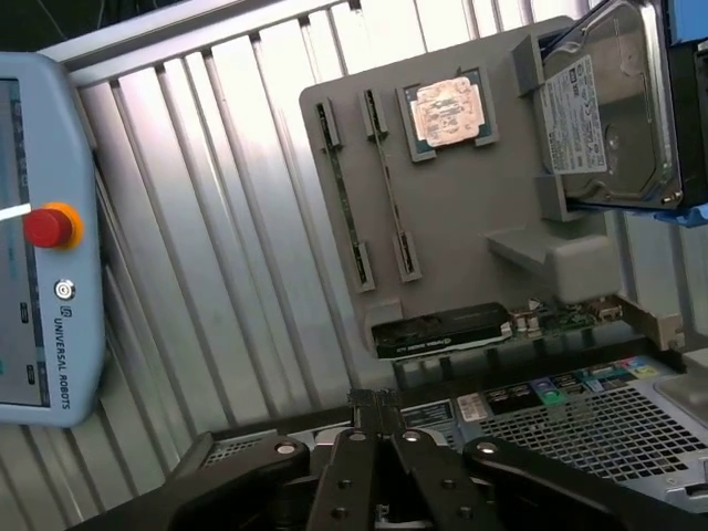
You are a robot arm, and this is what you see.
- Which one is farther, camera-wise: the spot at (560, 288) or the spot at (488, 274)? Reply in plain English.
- Of the spot at (560, 288) and the spot at (488, 274), the one farther from the camera is the spot at (488, 274).
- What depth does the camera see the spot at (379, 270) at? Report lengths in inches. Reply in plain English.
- From where the picture was taken, the spot at (379, 270) is about 13.8 inches away.
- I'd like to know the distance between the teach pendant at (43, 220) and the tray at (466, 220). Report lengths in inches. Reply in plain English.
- Measured point to point, the teach pendant at (43, 220) and the tray at (466, 220) are 12.3 inches apart.
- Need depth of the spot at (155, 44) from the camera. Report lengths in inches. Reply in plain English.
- The camera sees the spot at (155, 44) at a depth of 13.3 inches.
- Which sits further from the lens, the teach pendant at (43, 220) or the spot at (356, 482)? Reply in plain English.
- Between the spot at (356, 482) and the teach pendant at (43, 220), the one lying at greater depth is the teach pendant at (43, 220).
